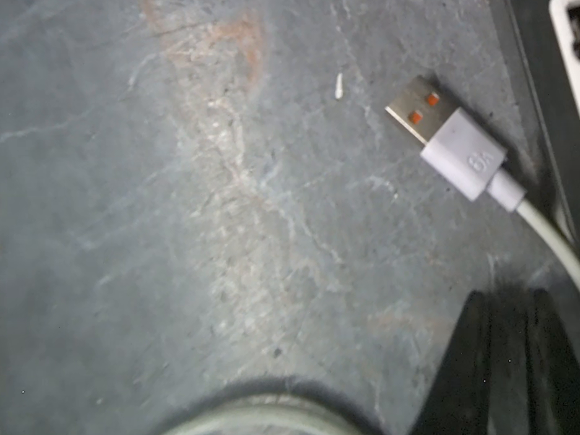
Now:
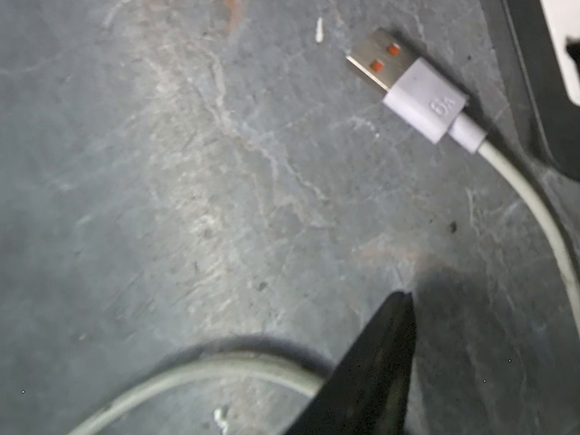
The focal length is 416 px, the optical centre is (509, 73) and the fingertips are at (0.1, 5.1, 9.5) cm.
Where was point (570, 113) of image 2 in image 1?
out of view
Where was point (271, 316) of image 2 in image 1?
[285, 385]
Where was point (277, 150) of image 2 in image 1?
[294, 211]
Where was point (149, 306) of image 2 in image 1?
[164, 371]
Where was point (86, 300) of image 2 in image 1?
[104, 362]
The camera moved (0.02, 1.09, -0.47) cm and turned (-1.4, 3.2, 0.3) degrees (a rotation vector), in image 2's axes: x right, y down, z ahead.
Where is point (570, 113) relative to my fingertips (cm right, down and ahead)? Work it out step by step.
In image 1: out of view, so can't triangulate
Depth by eye ≈ 7.9 cm
Right of the camera = (x − centre x) × depth ÷ focal length = (570 − 509) × 7.9 ÷ 416 = 1.2 cm
Down from the camera = (y − centre y) × depth ÷ focal length = (113 − 73) × 7.9 ÷ 416 = 0.8 cm
Offset = (right, down, depth) − fingertips = (1.2, 0.8, 7.9) − (0.1, 5.1, 9.5) = (1.1, -4.3, -1.6) cm
Between the fingers? no
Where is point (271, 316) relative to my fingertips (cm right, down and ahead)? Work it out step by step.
In image 1: (285, 385)
Lens distortion: small
With the camera's turn undone = (285, 385) rotated by (1.4, -3.2, -0.3) degrees = (260, 380)
Disparity in y = 380 − 316 = 64 px
Pixels from centre = 380 − 73 = 307 px
Depth = (focal length × move down − pixels from centre × move ahead) ÷ disparity = (416 × 1.09 − 307 × (-0.47)) ÷ 64 = (453.44 − (-144.29)) ÷ 64 = 597.73 ÷ 64 = 9.3 cm
Right of the camera ≈ -5.3 cm
Down from the camera ≈ 5.1 cm
Offset = (right, down, depth) − fingertips = (-5.3, 5.1, 9.3) − (0.1, 5.1, 9.5) = (-5.4, 0.0, -0.2) cm
Between the fingers? no
